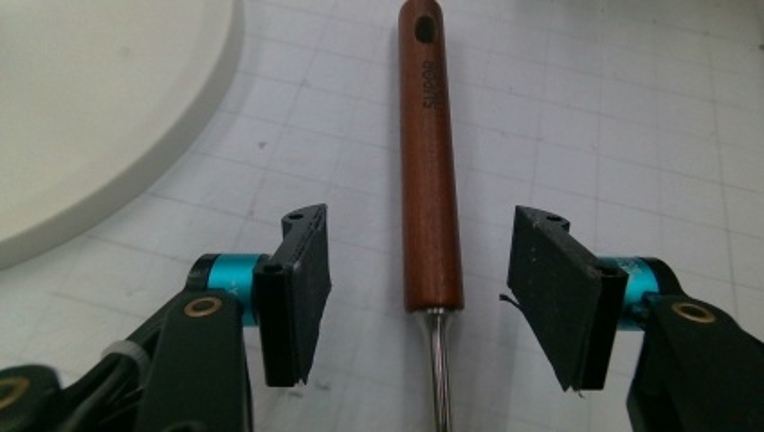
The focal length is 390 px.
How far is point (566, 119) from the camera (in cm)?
15.7
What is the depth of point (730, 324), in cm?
6.1
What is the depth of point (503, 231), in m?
0.137
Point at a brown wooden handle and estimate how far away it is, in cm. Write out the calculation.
Position in the image: (431, 220)
Opposite edges: (402, 156), (450, 153)
Apparent size = √((450 - 402)² + (156 - 153)²) = 48 px
Real size ≈ 1.6 cm
Depth = focal length × real size / apparent size = 390 × 1.6 / 48 = 13.0 cm
